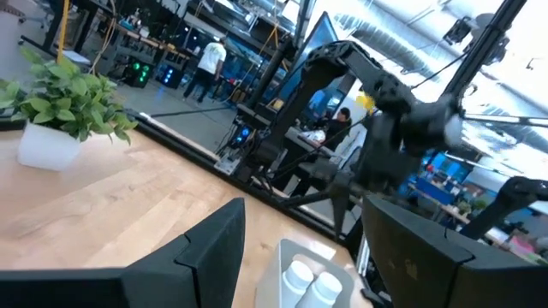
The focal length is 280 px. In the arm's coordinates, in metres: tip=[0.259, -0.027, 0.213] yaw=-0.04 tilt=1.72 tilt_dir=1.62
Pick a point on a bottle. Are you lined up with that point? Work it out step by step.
Bottle: at (297, 277)
Going straight down, the gripper lands: below the image
Error right in the image: about 0.110 m
Error up in the image: about 0.233 m
Image right, in the arm's axes = (cos(yaw), sin(yaw)) = (cos(-0.04), sin(-0.04)) = (0.999, -0.040)
Image up, in the arm's axes = (-sin(yaw), cos(yaw)) = (0.040, 0.999)
Move = error right * image right + error up * image up = 0.110 * (0.999, -0.040) + 0.233 * (0.040, 0.999) = (0.119, 0.228) m
New position = tip + move = (0.259, -0.027) + (0.119, 0.228) = (0.378, 0.201) m
Length of the move = sqrt(0.119^2 + 0.228^2) = 0.257 m
Lined up (within 0.02 m)? 0.257 >= 0.02, so no
